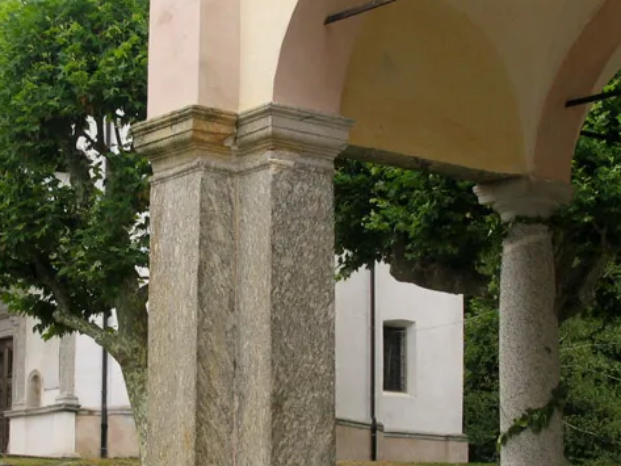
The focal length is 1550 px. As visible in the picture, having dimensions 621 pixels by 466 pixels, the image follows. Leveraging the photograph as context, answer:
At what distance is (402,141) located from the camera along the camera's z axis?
1119cm

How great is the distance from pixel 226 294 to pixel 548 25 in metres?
3.47

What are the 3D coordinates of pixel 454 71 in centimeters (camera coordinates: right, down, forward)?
(106, -119, 1160)

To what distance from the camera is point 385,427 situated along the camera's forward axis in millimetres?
32084

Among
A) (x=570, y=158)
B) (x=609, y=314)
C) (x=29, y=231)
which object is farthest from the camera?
(x=609, y=314)

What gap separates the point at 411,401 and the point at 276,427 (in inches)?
918

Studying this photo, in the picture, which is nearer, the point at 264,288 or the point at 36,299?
the point at 264,288

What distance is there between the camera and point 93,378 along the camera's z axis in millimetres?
28352

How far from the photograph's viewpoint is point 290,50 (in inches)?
400

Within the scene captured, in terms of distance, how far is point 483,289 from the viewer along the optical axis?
2438cm

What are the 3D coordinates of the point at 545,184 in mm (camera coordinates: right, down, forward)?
(1766, -362, 11841)

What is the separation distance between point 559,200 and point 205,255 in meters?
3.23

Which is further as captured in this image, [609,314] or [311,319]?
[609,314]

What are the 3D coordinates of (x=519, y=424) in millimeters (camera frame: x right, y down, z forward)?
(1489, 1370, 11123)

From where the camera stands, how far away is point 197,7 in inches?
408

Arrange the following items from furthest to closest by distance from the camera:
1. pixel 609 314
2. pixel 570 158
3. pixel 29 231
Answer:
pixel 609 314, pixel 29 231, pixel 570 158

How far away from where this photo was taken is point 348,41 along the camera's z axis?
10.4 m

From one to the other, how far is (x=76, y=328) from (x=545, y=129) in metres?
9.56

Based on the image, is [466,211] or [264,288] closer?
[264,288]

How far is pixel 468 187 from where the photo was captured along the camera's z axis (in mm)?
21362

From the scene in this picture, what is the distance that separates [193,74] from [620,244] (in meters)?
12.5

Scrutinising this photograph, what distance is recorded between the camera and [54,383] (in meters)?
28.6

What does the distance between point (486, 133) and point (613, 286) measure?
55.8 ft
